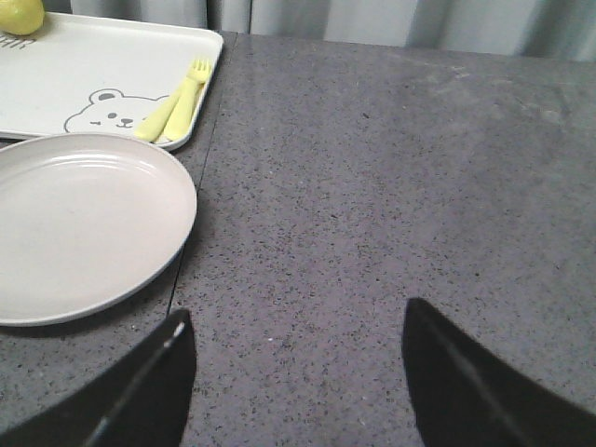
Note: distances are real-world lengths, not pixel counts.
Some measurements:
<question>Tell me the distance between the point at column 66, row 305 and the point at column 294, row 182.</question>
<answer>217 millimetres</answer>
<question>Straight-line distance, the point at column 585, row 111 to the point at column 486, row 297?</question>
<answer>366 millimetres</answer>
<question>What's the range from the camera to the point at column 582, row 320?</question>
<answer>350 millimetres</answer>
